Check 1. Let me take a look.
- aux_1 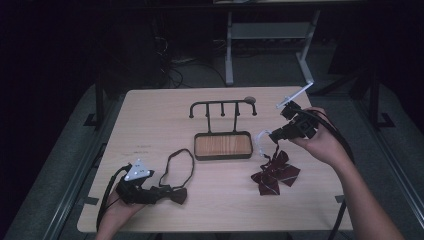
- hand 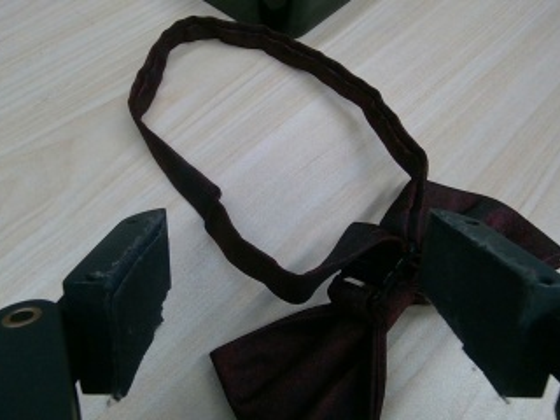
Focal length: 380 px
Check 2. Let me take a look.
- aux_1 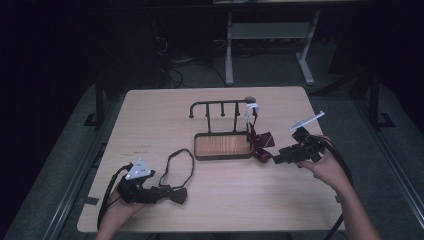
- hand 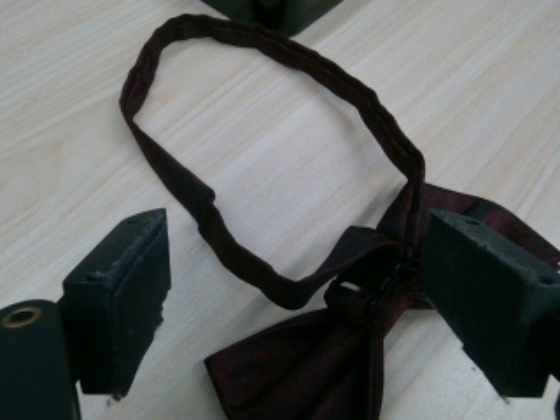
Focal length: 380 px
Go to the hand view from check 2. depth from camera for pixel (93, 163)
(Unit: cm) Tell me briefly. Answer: Estimated at 16.6 cm.
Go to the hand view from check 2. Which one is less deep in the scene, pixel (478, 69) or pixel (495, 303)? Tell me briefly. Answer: That would be pixel (495, 303).
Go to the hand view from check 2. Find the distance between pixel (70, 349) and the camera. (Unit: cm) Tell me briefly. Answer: 6.2 cm or so.
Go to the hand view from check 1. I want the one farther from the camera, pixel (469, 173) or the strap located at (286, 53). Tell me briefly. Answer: the strap located at (286, 53)
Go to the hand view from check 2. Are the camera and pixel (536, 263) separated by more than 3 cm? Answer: Yes
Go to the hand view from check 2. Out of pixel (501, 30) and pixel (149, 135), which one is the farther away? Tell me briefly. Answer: It would be pixel (501, 30).
